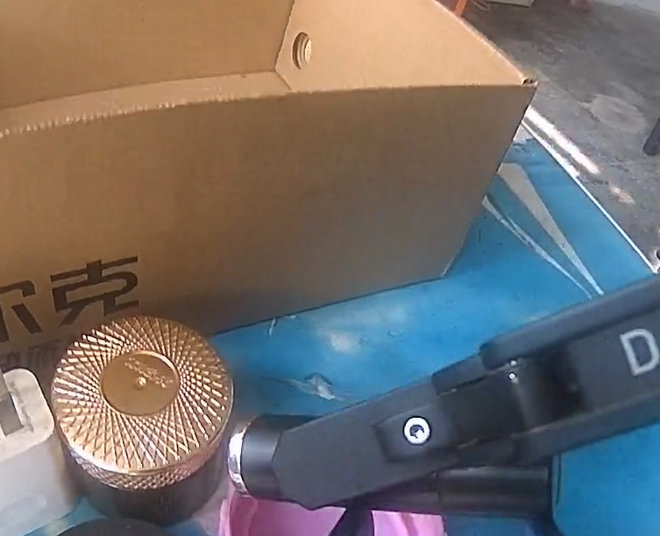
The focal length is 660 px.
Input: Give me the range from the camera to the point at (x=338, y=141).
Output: Approx. 226 millimetres.
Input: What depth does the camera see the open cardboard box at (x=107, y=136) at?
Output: Approx. 180 millimetres.
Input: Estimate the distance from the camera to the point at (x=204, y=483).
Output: Approx. 205 millimetres.
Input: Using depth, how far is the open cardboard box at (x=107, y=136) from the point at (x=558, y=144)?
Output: Approx. 1488 millimetres.
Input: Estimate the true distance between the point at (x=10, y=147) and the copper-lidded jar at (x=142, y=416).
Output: Approx. 87 millimetres.
